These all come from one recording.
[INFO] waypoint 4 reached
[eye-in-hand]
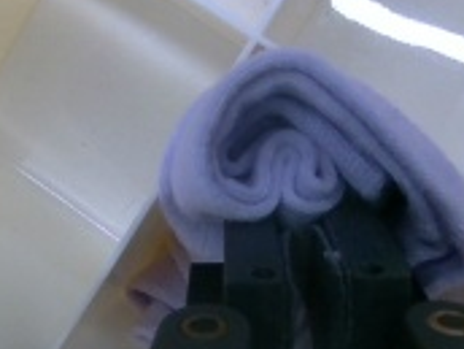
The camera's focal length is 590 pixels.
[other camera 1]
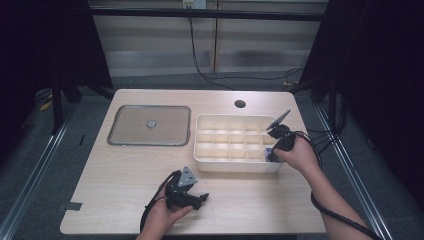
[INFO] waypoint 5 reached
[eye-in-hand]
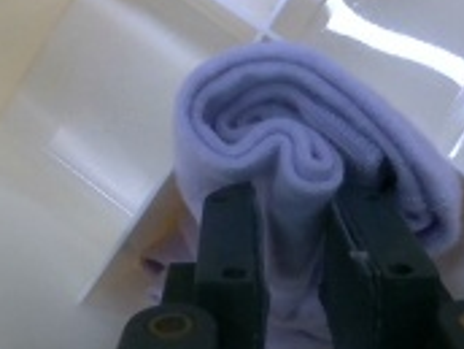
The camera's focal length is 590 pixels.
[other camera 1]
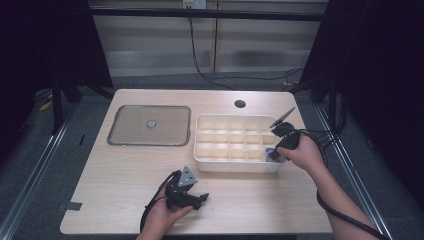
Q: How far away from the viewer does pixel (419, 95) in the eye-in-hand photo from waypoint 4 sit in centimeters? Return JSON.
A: {"estimate_cm": 13.3}
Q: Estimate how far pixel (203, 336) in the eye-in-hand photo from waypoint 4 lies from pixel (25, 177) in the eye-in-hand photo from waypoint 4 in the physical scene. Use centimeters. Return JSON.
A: {"estimate_cm": 9.6}
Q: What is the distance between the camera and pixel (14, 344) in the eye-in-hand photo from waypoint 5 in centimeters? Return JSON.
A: {"estimate_cm": 9.1}
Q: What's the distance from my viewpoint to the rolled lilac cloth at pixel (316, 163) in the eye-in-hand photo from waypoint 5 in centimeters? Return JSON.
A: {"estimate_cm": 9.2}
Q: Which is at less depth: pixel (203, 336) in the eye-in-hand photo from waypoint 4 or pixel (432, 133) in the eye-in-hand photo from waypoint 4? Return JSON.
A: {"estimate": "pixel (203, 336) in the eye-in-hand photo from waypoint 4"}
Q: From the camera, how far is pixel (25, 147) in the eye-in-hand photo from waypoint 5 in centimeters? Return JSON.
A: {"estimate_cm": 16.4}
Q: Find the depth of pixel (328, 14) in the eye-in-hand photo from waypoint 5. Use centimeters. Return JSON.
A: {"estimate_cm": 15.2}
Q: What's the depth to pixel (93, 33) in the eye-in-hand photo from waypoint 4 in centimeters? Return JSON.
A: {"estimate_cm": 14.2}
